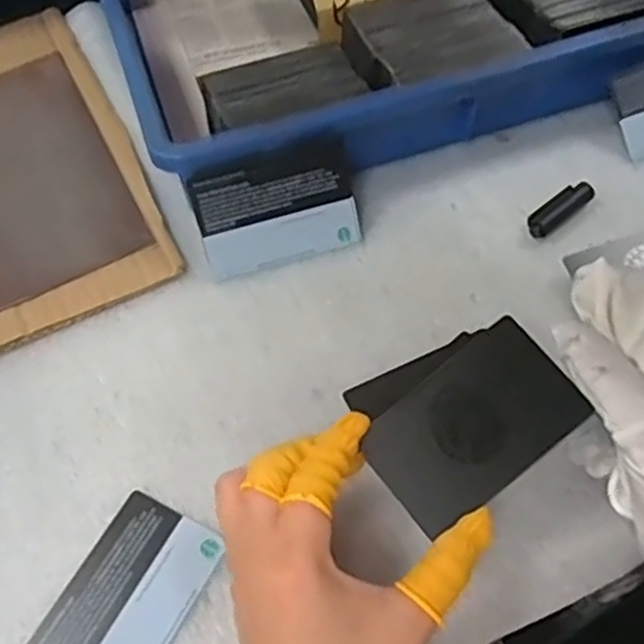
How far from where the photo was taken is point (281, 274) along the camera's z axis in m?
0.42

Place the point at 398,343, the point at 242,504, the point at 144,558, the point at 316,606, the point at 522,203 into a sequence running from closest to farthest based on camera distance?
the point at 316,606, the point at 242,504, the point at 144,558, the point at 398,343, the point at 522,203

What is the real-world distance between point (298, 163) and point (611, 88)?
0.657 feet

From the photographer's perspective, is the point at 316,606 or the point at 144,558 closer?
the point at 316,606

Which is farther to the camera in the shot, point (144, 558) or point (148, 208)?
point (148, 208)

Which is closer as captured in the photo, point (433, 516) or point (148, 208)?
point (433, 516)

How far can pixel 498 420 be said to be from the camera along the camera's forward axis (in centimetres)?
31.3

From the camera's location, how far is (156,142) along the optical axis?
1.307 ft

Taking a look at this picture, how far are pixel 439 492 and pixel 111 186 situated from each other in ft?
0.90

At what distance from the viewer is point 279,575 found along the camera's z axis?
269mm

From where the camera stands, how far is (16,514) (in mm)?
350

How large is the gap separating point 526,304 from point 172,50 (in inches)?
11.98

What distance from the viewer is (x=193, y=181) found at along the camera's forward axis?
0.40 metres

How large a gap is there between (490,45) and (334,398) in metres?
0.23

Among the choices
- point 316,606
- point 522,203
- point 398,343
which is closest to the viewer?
point 316,606

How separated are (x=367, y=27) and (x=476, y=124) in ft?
0.29

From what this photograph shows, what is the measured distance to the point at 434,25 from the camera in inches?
17.85

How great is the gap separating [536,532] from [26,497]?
0.24 metres

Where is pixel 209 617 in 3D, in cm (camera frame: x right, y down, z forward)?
(-4.9, 12.8, 32.2)

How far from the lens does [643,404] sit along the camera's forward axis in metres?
0.30

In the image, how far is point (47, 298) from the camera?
1.339 feet

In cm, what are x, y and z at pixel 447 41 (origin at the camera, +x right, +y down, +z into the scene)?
(7.4, -16.5, 44.4)

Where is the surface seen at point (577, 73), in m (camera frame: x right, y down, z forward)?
(0.150, -0.146, 0.443)
